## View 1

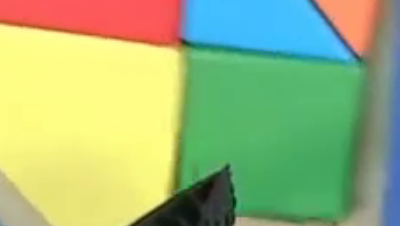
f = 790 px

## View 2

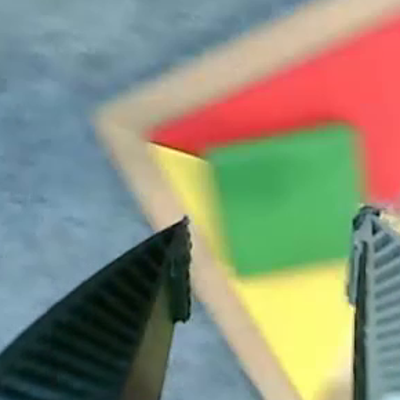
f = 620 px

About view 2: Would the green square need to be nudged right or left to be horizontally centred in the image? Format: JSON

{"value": "left"}

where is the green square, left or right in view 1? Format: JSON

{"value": "right"}

